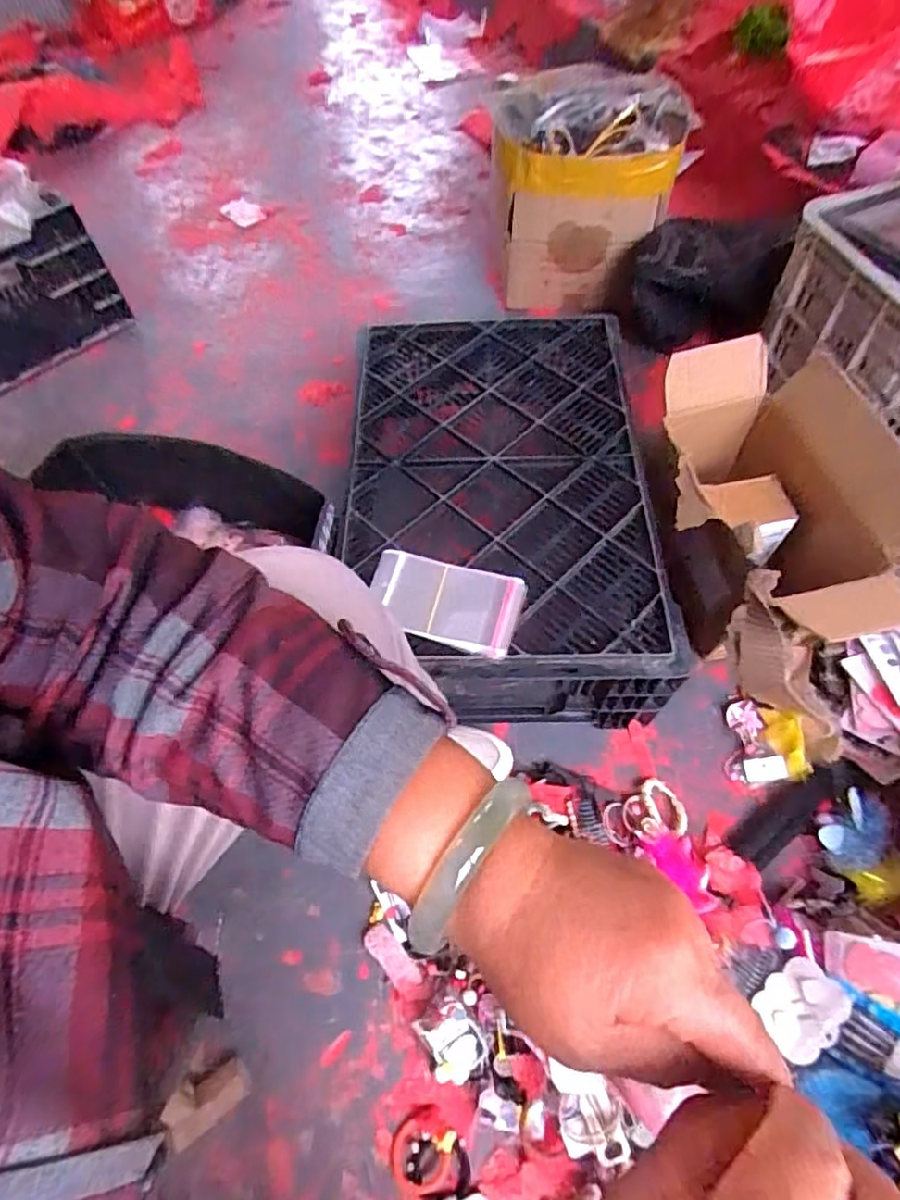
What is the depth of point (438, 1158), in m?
0.57
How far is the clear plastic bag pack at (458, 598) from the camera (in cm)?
66.0
